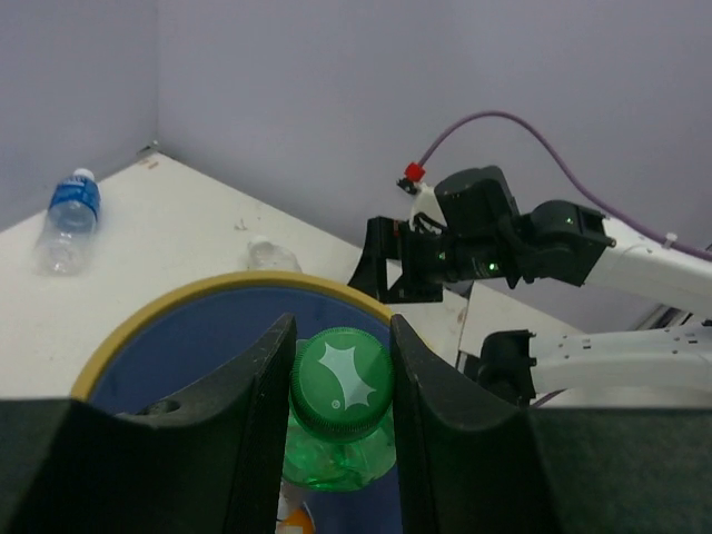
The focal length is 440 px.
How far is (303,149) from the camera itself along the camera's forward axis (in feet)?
2.720

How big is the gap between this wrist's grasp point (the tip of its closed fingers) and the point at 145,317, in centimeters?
19.9

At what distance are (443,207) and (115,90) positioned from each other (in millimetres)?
654

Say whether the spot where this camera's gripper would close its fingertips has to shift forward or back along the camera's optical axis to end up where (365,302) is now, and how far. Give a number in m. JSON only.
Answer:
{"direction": "forward", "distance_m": 0.204}

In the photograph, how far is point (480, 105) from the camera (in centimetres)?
69.1

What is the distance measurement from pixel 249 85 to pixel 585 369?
718 millimetres

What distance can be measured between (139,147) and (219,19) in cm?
30.6

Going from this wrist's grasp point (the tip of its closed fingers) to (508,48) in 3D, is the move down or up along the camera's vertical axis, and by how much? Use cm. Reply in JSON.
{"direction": "up", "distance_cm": 35.3}

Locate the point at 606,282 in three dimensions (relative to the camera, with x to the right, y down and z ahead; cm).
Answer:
(24.8, 1.2, 43.8)

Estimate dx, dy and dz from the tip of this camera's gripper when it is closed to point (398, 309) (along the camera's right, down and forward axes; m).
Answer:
(0.070, 0.044, 0.613)

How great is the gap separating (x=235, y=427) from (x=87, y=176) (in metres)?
0.774

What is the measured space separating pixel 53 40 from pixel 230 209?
355mm

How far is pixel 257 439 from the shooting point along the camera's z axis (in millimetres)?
72

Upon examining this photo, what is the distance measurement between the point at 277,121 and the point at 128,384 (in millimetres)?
634

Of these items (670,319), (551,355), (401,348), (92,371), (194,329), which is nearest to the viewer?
(401,348)

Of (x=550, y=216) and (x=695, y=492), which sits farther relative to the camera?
(x=550, y=216)

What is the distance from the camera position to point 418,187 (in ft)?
1.733

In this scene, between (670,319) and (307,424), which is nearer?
(307,424)

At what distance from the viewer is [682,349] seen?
468mm

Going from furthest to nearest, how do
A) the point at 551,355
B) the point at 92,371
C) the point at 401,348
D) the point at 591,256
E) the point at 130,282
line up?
the point at 130,282 → the point at 551,355 → the point at 591,256 → the point at 92,371 → the point at 401,348

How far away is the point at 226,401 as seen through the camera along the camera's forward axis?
7.8 centimetres

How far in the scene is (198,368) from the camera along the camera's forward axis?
1.145ft

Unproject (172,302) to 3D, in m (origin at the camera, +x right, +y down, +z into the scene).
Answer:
(-0.134, 0.022, 0.304)

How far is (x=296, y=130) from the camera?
0.814 meters

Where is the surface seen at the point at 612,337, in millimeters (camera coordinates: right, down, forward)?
(300, 81, 518)

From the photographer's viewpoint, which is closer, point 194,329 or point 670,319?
point 194,329

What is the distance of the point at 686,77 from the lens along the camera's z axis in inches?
23.13
